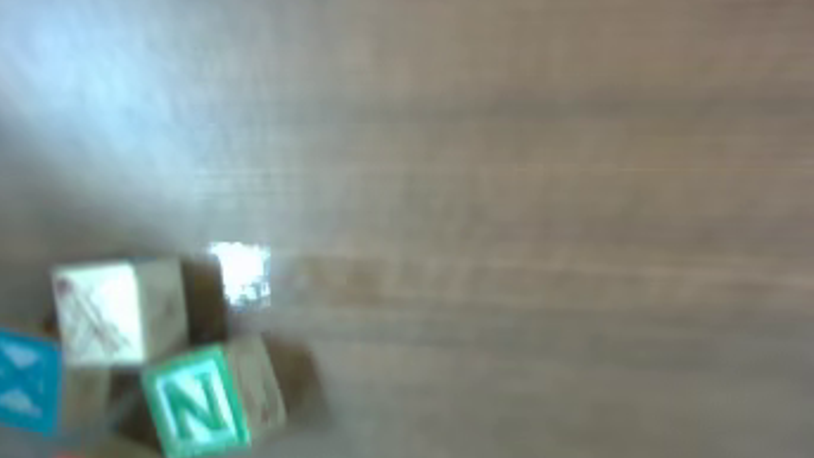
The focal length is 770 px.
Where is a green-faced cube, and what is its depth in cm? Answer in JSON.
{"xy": [212, 392], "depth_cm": 22.4}
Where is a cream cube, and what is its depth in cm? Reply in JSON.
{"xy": [122, 312], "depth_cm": 22.9}
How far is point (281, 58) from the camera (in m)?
0.236
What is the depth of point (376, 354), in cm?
23.8
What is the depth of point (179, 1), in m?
0.244
